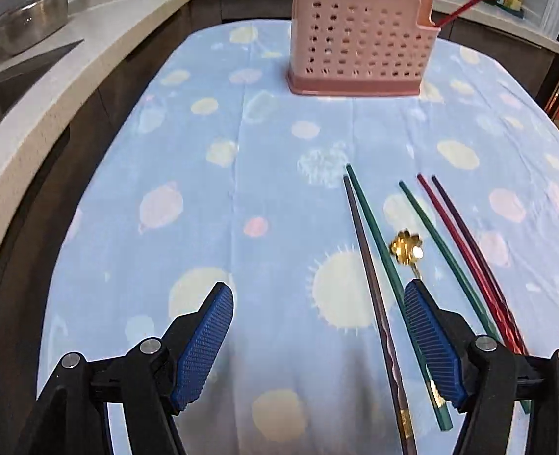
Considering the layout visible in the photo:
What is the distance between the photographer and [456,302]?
0.649 ft

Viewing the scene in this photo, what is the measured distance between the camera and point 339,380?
0.173 metres

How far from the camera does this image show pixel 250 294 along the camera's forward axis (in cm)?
20.7

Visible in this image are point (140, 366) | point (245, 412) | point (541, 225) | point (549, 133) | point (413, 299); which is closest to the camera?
point (140, 366)

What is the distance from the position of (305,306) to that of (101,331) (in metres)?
0.154

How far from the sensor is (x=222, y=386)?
0.562ft

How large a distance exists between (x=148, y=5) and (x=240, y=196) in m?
0.588

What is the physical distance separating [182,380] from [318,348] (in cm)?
13.1

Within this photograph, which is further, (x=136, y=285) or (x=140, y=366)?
(x=136, y=285)

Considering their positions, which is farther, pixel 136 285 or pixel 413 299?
pixel 136 285

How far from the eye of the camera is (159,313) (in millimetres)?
198

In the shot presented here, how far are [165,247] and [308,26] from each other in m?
0.263

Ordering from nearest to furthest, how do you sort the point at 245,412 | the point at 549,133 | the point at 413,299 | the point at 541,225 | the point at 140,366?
the point at 140,366
the point at 413,299
the point at 245,412
the point at 541,225
the point at 549,133

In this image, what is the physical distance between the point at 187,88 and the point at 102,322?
30.1 centimetres

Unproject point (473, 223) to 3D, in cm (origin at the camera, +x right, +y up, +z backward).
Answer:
(17.8, 0.1, -23.7)

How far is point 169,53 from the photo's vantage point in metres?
0.600

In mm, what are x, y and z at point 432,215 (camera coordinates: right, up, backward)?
(135, 9, -244)

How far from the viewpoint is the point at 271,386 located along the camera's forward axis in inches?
6.78

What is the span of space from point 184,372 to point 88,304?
0.180 metres

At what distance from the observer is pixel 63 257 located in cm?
22.2

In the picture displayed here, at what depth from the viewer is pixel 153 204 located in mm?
251

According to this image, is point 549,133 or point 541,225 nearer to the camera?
point 541,225

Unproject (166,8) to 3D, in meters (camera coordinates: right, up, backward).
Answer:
(-0.271, 0.475, -0.509)
